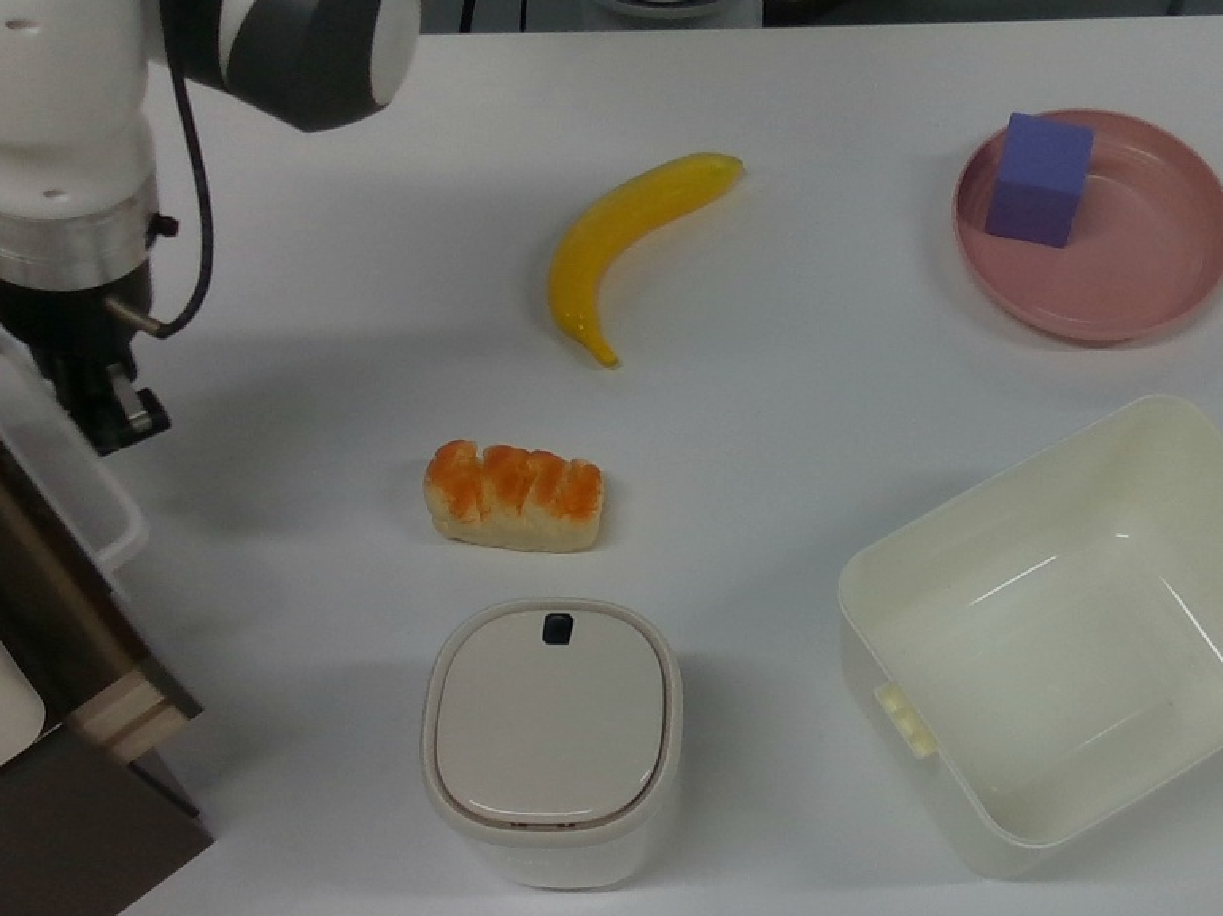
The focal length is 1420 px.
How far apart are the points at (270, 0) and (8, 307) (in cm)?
20.1
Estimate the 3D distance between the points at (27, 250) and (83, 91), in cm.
9.4
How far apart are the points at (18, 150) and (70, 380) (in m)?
0.180
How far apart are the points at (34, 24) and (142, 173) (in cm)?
10.3
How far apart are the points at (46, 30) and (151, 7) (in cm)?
8.0
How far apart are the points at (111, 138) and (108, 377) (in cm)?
15.6
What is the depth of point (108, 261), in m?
0.642
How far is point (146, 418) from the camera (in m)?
0.727
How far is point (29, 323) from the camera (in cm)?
67.1
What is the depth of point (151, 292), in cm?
70.8
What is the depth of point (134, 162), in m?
0.619
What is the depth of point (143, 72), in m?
0.593
